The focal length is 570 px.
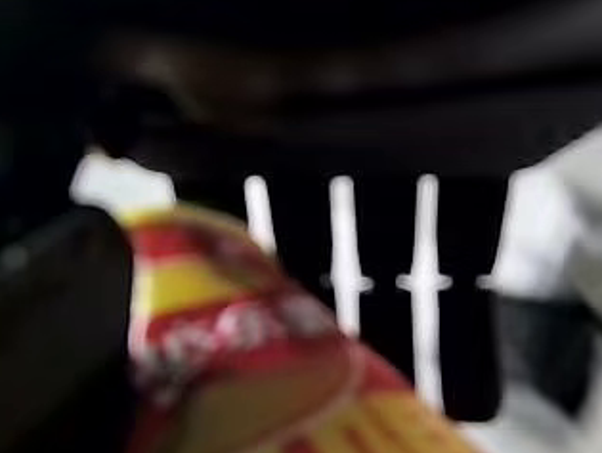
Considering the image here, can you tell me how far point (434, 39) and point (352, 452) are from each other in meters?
0.049

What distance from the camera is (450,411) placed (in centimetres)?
12.6

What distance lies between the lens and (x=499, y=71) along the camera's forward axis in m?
0.056

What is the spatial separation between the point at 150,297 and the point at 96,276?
0.85 inches

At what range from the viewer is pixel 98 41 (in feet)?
0.190

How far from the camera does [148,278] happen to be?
3.68 inches

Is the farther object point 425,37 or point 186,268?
point 186,268

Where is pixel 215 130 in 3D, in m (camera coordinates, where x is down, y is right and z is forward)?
(-0.011, -0.010, 0.071)

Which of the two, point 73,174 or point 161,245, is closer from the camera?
point 73,174

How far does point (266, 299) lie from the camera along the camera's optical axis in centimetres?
9.1

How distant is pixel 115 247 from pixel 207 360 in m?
0.020

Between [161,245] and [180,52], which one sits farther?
[161,245]

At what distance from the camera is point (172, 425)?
0.247 feet

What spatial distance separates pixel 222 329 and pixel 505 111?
0.049m

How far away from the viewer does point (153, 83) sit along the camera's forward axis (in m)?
0.063

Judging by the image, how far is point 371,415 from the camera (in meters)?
0.075

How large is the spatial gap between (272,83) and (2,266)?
0.031 metres

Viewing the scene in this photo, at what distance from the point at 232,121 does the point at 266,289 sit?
0.034 m

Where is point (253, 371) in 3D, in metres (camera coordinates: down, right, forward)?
(0.020, -0.007, 0.079)

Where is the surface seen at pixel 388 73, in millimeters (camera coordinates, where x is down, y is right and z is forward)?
(-15, 9, 57)

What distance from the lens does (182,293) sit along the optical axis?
92mm
